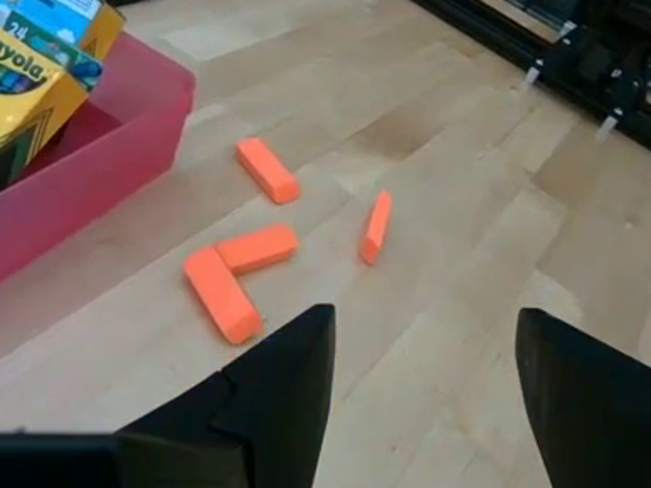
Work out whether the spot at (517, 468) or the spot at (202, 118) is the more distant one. The spot at (202, 118)
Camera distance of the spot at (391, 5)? Around 0.679 m
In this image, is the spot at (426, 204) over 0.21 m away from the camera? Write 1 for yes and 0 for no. 1
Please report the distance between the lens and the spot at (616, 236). Around 0.483 m
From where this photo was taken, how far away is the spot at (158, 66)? Around 0.366 m
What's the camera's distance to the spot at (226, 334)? Around 0.313 m
